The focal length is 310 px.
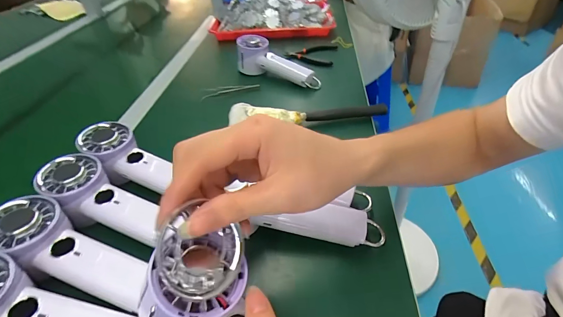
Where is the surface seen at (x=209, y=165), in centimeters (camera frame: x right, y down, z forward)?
(-4.3, 0.4, 18.9)

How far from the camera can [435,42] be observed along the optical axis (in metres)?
0.599

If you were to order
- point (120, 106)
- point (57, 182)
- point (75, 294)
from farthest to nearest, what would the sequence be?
1. point (120, 106)
2. point (57, 182)
3. point (75, 294)

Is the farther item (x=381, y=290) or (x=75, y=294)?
(x=381, y=290)

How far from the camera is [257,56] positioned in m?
0.622

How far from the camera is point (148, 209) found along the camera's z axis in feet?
1.131

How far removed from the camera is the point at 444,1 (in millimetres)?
552

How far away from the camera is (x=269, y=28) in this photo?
793 mm

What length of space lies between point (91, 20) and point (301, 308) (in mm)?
1193

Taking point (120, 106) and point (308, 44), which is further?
point (120, 106)

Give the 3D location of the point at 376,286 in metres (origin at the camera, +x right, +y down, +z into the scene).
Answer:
(0.126, 0.170, 0.408)

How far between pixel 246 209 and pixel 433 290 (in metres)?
1.050

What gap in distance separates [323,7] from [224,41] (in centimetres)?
33.6

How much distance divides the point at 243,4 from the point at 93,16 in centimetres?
60.3

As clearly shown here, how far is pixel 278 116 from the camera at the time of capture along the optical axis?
1.557 feet

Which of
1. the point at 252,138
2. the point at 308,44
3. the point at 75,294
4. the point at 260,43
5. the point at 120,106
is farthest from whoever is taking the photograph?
the point at 120,106

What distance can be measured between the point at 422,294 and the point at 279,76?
859mm

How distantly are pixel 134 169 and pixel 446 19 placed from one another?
1.929 feet

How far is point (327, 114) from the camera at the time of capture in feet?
1.628

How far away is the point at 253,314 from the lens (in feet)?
0.659

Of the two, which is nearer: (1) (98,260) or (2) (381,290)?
(1) (98,260)

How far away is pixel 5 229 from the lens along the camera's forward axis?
296 mm

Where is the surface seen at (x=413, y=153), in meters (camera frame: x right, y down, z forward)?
(0.120, -0.005, 0.277)
